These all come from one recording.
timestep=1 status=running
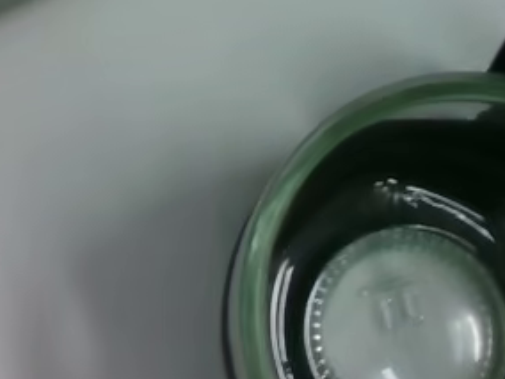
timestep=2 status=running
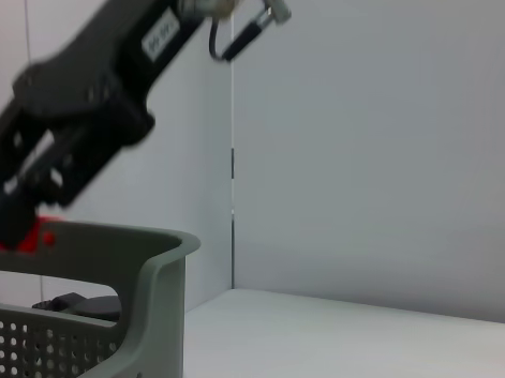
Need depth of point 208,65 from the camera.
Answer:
Around 86.7 cm.
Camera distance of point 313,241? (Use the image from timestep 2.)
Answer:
It's about 90.1 cm away.
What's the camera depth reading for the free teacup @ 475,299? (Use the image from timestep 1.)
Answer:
Its depth is about 20.5 cm.
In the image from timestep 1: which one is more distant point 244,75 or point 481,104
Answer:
Point 244,75 is further away.
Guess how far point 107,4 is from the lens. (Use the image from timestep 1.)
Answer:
Around 21.4 cm.
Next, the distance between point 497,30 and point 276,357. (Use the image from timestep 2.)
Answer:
Somewhere around 46.7 cm.
